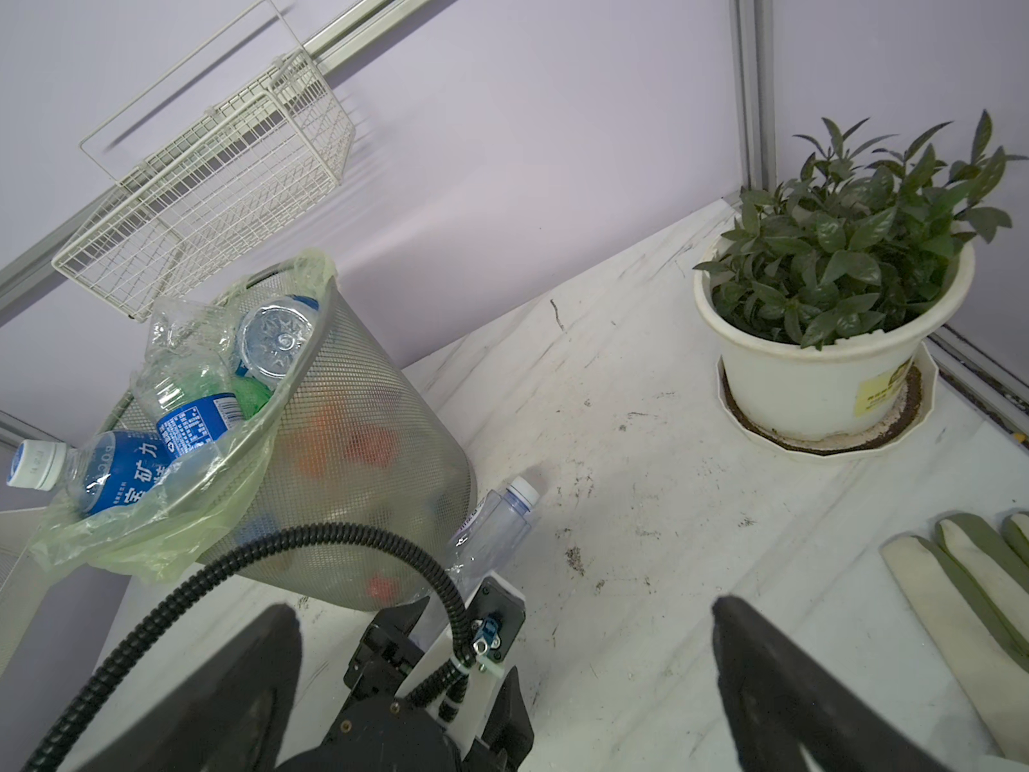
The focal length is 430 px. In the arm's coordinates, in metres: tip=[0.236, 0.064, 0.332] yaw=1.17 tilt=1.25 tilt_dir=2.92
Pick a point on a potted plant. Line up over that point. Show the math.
Potted plant: at (839, 269)
Spot straight below the gripper: (713, 740)
Gap right in the image: about 0.160 m
Gap up in the image: about 0.191 m
Image right, in the arm's axes = (cos(yaw), sin(yaw)) = (cos(1.17), sin(1.17)) = (0.390, 0.921)
Image up, in the arm's axes = (-sin(yaw), cos(yaw)) = (-0.921, 0.390)
Move = gap right * image right + gap up * image up = 0.160 * (0.390, 0.921) + 0.191 * (-0.921, 0.390) = (-0.114, 0.222) m
New position = tip + move = (0.236, 0.064) + (-0.114, 0.222) = (0.122, 0.286) m
Length of the move = sqrt((-0.114)^2 + 0.222^2) = 0.250 m
Already lined up (within 0.02 m)? 0.250 >= 0.02, so no
